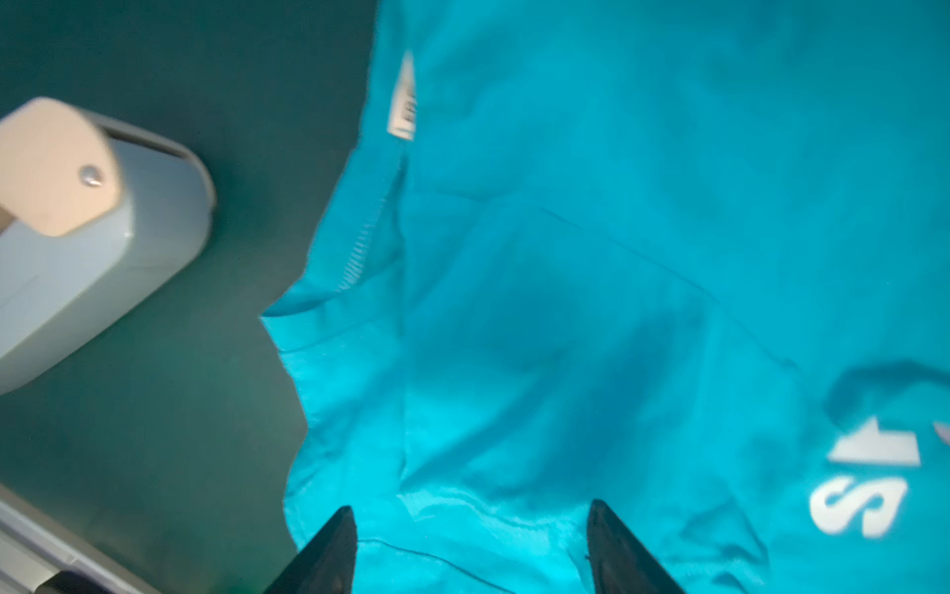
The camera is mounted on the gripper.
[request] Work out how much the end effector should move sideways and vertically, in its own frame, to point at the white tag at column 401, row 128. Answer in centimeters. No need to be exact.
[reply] To line the gripper up with the white tag at column 401, row 128 in its own frame, it should move 3 centimeters to the left and 9 centimeters up.
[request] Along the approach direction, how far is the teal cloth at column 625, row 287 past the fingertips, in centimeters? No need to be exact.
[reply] To be level with the teal cloth at column 625, row 287, the gripper must still advance 5 centimeters.
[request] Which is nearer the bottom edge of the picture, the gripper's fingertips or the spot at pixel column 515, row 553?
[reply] The spot at pixel column 515, row 553 is closer to the bottom edge than the gripper's fingertips.
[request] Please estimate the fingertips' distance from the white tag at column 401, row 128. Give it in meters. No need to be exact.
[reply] The white tag at column 401, row 128 sits 0.12 meters from the gripper's fingertips.
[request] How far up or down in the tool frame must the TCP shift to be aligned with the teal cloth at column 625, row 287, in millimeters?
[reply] The TCP, moving up or down in the gripper's own frame to center on the teal cloth at column 625, row 287, needs to go 38 millimeters up.
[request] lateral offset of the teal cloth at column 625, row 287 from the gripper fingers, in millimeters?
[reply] The lateral shift required before the jaws line up with the teal cloth at column 625, row 287 is 59 millimeters to the right.
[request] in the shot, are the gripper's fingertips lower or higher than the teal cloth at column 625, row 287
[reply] In the shot, the gripper's fingertips appear lower than the teal cloth at column 625, row 287.
